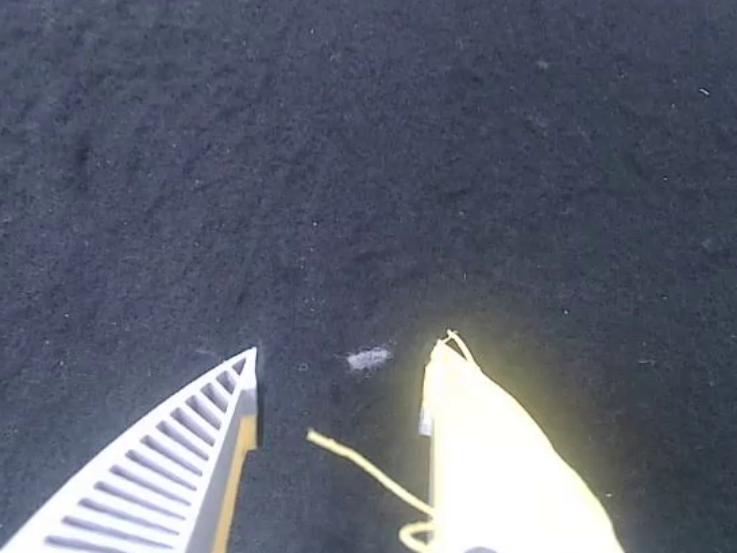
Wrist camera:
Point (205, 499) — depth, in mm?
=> That's 85 mm.
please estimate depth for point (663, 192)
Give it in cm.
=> 23.2 cm, roughly.
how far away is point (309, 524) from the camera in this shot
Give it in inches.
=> Depth: 6.6 in.
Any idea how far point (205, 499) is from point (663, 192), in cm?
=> ~20.6 cm
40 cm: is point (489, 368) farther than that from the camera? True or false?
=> False
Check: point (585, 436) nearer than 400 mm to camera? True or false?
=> True
